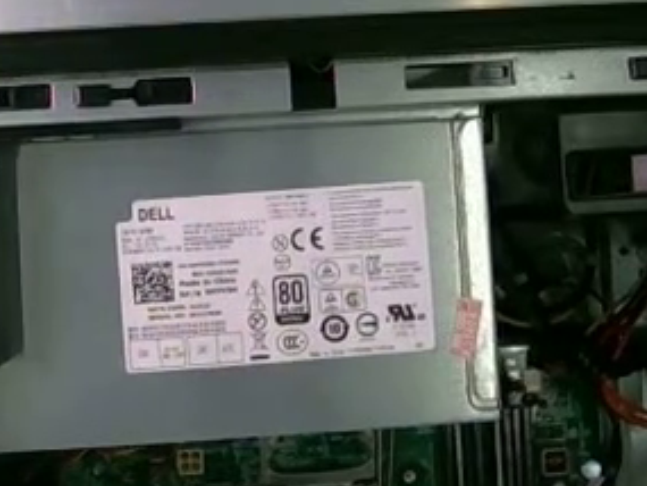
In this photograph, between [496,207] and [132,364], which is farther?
[496,207]

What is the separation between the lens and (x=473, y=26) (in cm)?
22.0

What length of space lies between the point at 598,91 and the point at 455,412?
0.086 meters

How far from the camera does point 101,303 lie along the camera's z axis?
0.217m

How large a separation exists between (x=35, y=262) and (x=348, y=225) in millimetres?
78

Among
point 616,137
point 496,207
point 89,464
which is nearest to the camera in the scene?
point 616,137

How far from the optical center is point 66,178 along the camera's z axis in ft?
0.702

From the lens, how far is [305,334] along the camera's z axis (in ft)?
0.743

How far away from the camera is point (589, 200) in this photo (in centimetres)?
23.9

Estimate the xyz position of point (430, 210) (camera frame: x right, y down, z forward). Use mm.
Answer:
(26, -9, 230)

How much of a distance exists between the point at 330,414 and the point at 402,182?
6.0cm

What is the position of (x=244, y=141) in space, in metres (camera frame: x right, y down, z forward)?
(-0.020, -0.025, 0.221)

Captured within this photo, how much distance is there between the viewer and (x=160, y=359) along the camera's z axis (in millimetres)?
221

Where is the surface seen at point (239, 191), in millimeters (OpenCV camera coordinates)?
(-21, -13, 222)

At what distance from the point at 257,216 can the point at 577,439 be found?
0.723 feet

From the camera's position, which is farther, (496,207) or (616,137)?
(496,207)

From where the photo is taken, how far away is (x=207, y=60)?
209 millimetres

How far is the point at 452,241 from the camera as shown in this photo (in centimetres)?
23.2

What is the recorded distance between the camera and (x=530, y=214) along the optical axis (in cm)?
39.1

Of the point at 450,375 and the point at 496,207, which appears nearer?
the point at 450,375

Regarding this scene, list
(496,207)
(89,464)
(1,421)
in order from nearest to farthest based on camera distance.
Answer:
(1,421) < (89,464) < (496,207)

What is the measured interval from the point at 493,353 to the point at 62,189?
0.115 m

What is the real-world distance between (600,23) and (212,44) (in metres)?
0.094
